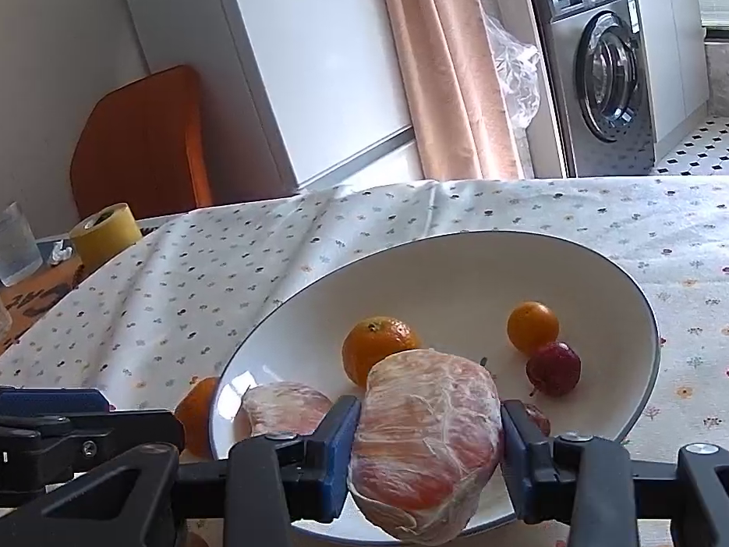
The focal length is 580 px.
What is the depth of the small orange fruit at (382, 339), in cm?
29.4
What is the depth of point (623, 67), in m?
1.833
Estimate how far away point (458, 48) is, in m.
1.244
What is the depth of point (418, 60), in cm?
121.7
